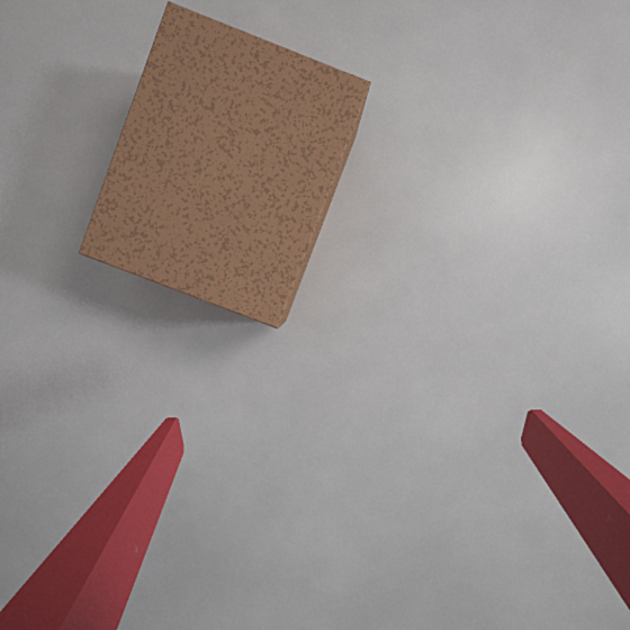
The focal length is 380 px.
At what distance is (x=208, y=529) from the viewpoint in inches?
8.75

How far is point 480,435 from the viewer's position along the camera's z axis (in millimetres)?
222

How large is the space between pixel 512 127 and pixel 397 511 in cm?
23.0

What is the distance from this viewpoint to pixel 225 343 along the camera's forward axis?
218mm

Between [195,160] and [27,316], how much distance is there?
143mm

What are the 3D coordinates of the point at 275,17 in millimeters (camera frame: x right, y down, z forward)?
(-22, -165, 210)

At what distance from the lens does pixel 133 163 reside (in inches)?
6.19

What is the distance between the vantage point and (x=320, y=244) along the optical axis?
0.708 ft

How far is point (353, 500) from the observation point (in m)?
0.223

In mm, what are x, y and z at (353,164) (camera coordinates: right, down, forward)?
(22, -85, 214)

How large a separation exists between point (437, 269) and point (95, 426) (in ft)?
0.710

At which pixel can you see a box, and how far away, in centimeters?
(225, 167), 15.8 centimeters

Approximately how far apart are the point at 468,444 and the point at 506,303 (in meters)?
0.085

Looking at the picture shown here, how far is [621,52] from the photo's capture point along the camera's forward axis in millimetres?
213

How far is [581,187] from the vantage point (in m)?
0.216
